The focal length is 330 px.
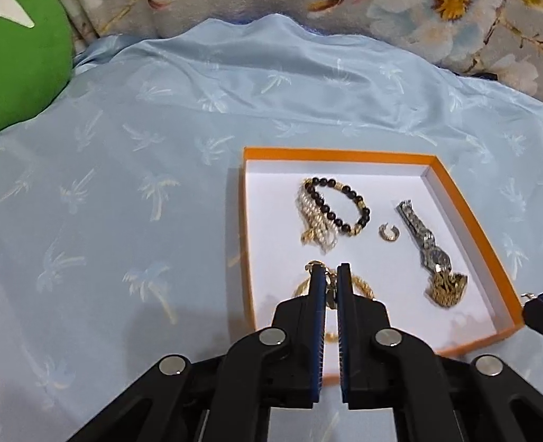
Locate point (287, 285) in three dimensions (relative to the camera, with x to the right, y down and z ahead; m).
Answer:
(0.011, 0.048, 0.240)

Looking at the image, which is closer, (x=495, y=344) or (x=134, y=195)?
(x=495, y=344)

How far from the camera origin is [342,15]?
1.355ft

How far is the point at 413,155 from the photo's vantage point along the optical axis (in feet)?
1.025

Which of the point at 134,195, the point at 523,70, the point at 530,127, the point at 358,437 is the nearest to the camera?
the point at 358,437

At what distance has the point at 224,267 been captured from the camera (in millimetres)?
246

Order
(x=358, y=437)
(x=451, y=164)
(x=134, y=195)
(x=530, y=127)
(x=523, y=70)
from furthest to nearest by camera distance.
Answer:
(x=523, y=70) > (x=530, y=127) > (x=451, y=164) > (x=134, y=195) > (x=358, y=437)

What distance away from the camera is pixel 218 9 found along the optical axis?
0.413 metres

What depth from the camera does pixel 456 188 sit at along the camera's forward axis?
28.3 cm

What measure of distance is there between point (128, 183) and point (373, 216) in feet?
0.768

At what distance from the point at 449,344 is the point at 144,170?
1.017 ft

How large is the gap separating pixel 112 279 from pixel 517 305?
318 mm

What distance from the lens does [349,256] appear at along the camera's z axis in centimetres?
26.1

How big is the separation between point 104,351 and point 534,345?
0.341 m

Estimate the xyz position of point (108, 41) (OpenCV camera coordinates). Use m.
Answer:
(-0.289, -0.283, 0.434)

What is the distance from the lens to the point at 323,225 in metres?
0.262

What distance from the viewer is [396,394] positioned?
6.5cm

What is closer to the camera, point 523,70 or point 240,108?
point 240,108

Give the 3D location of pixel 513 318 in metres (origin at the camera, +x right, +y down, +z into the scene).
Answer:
(0.190, 0.087, 0.202)

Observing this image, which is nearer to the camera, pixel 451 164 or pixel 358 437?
pixel 358 437

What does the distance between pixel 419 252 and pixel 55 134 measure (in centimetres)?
41.6

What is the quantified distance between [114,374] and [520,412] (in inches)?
8.54

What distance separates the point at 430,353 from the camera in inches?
2.75
